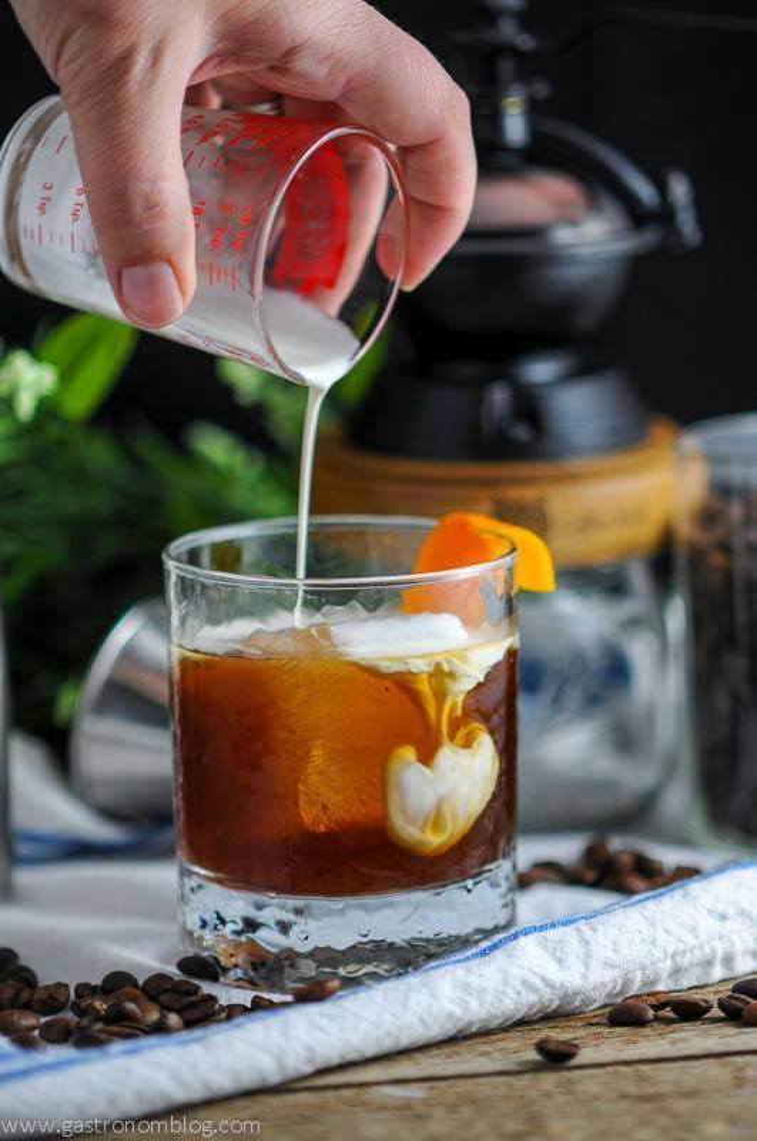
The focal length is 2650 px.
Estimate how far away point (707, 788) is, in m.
0.72
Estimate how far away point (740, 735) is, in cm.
70.6
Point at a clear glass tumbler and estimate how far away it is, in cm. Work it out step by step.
Position in the image: (341, 748)
Edge pixels: (328, 517), (349, 974)
Span in the image = sqrt((349 - 328)^2 + (974 - 517)^2) = 457 px
Actual span ≈ 10.1 cm
Depth = focal length * actual span / span in the image = 2650 * 10.1 / 457 = 58.6 cm
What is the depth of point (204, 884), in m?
0.60
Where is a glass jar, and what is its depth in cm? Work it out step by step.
Position in the image: (593, 698)
Edge pixels: (579, 826), (608, 564)
Span in the image = sqrt((608 - 579)^2 + (826 - 564)^2) = 264 px
Actual span ≈ 7.4 cm
Depth = focal length * actual span / span in the image = 2650 * 7.4 / 264 = 74.3 cm
